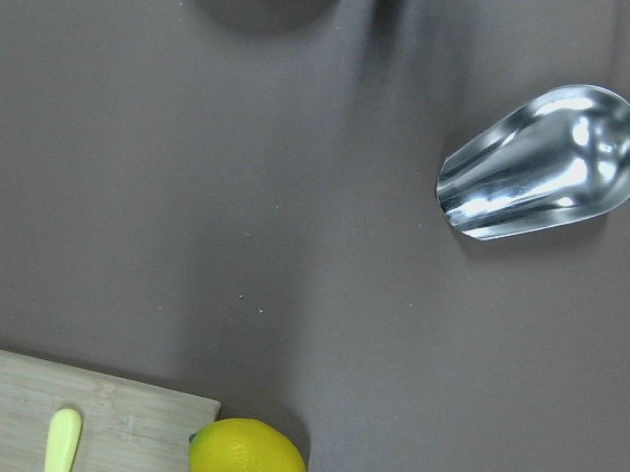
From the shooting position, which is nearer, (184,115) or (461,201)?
(461,201)

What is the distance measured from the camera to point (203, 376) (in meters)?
0.407

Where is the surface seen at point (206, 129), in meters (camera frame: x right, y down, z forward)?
(-0.088, -0.086, 0.418)

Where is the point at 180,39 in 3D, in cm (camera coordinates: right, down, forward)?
(-11.0, -16.1, 42.3)

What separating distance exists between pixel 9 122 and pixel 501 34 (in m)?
0.408

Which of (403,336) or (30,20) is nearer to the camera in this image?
(403,336)

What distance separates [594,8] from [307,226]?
294 millimetres

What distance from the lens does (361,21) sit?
1.374 ft

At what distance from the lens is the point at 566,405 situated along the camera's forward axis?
39.4 centimetres

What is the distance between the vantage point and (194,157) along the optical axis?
0.417 meters

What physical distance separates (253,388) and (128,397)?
9.4cm

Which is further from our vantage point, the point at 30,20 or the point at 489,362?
the point at 30,20

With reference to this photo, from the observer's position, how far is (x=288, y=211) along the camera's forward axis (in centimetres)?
41.2

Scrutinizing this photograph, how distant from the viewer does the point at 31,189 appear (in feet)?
1.382

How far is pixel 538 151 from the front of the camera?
0.377 meters

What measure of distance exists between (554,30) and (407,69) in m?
0.123

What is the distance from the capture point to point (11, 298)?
0.417 m

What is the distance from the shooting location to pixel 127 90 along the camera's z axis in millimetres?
423

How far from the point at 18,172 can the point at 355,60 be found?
0.288 metres

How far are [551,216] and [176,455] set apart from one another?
0.330 m

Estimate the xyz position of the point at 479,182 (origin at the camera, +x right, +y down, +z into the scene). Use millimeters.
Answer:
(124, -40, 387)
